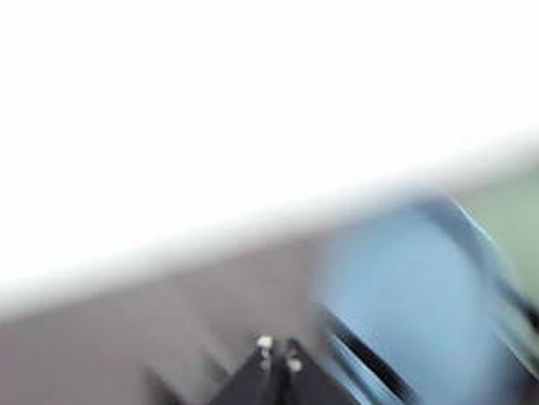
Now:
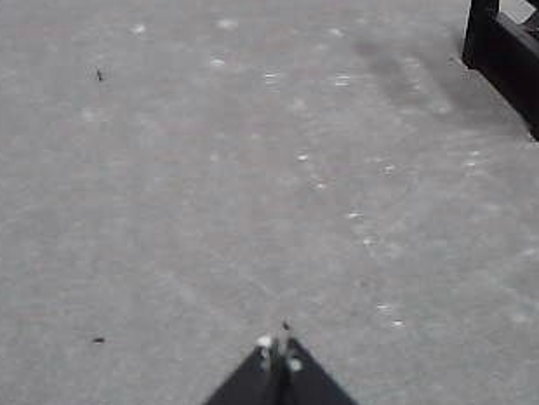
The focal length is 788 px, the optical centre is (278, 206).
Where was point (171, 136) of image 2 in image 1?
out of view
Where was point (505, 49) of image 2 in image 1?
out of view
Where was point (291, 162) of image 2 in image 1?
out of view
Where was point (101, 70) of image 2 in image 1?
out of view
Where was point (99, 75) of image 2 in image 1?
out of view
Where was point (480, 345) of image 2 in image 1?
out of view
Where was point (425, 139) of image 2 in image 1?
out of view
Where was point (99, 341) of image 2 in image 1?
out of view
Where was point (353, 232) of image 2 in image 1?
out of view
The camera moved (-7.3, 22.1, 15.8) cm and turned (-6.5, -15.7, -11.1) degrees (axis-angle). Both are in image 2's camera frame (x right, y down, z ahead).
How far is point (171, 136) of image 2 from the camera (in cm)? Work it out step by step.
Same point in image 1: out of view, so can't triangulate
Depth ≈ 43.8 cm
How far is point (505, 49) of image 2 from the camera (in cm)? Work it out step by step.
Same point in image 1: out of view, so can't triangulate
Depth ≈ 49.1 cm
